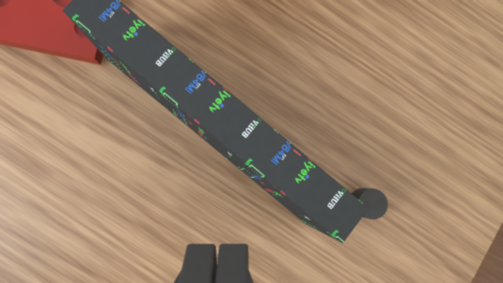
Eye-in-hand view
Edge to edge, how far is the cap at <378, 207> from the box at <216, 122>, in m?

Roughly 0.024 metres.

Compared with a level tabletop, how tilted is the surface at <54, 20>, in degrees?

Roughly 0°.

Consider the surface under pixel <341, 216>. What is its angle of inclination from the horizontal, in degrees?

Roughly 0°.

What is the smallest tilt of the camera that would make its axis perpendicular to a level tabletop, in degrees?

Roughly 8°.

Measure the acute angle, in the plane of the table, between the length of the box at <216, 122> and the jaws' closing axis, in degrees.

Roughly 39°.

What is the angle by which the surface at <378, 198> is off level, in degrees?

Roughly 0°.

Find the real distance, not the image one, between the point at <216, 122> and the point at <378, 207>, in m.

Roughly 0.178 metres.

